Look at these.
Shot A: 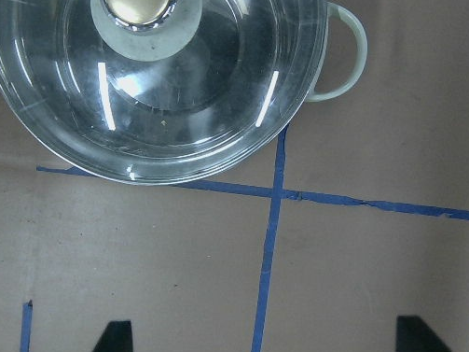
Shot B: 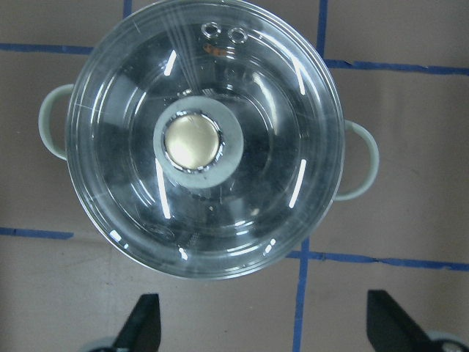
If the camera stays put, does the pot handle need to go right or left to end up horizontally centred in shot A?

Left

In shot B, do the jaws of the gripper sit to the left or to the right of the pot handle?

Right

